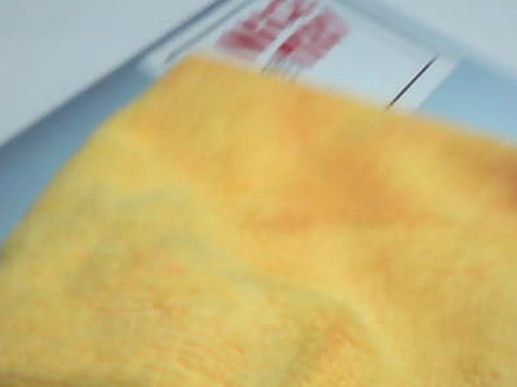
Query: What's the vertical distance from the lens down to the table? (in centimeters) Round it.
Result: About 17 cm
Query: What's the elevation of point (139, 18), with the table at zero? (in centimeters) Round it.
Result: About 0 cm
